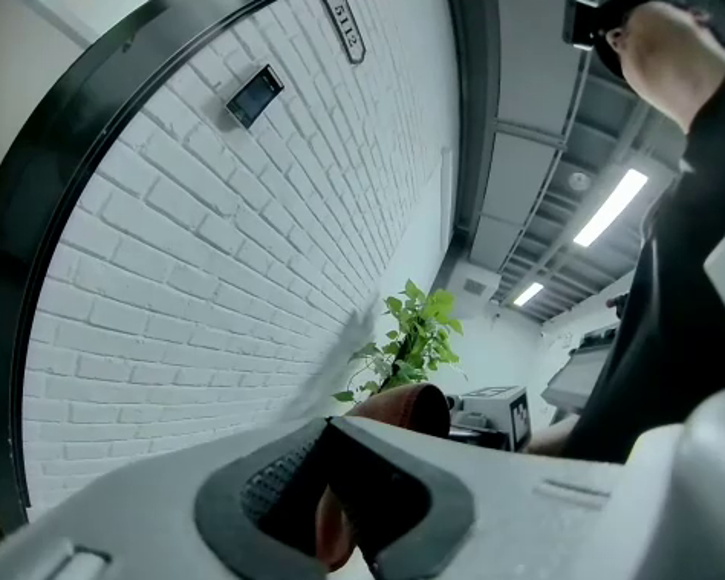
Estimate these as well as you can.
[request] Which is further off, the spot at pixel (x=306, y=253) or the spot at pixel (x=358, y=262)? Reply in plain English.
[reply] Depth comparison of the spot at pixel (x=306, y=253) and the spot at pixel (x=358, y=262): the farther is the spot at pixel (x=358, y=262).
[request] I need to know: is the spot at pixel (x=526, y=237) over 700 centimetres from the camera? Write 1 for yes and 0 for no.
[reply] 0
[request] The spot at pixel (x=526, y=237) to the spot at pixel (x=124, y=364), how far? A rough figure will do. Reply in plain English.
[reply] The spot at pixel (x=526, y=237) and the spot at pixel (x=124, y=364) are 428 centimetres apart.
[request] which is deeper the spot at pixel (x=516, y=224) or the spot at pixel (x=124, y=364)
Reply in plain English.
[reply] Between the spot at pixel (x=516, y=224) and the spot at pixel (x=124, y=364), the more distant from the lens is the spot at pixel (x=516, y=224).
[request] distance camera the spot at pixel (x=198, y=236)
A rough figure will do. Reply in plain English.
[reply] The camera is separated from the spot at pixel (x=198, y=236) by 41 centimetres.
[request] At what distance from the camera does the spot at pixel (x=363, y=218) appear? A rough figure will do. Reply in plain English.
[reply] Seen from the camera, the spot at pixel (x=363, y=218) lies at a depth of 102 centimetres.
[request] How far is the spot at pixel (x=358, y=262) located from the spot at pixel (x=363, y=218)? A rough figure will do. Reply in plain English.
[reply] Taking depth into account, the spot at pixel (x=358, y=262) and the spot at pixel (x=363, y=218) are 22 centimetres apart.
